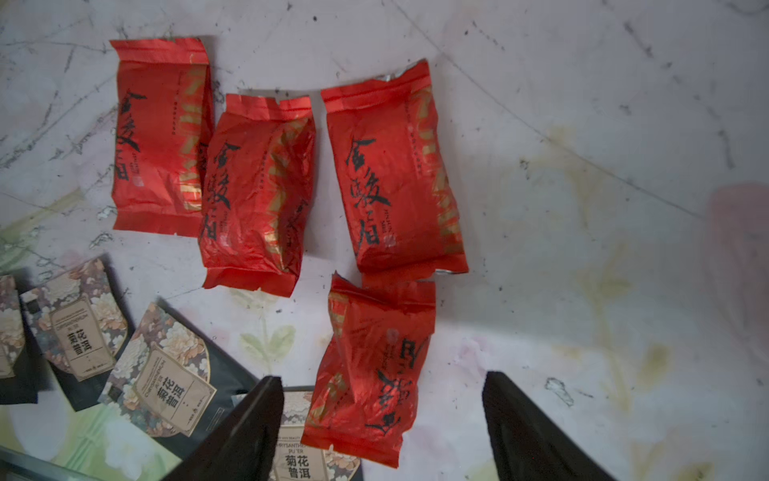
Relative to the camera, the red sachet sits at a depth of 5.1 inches.
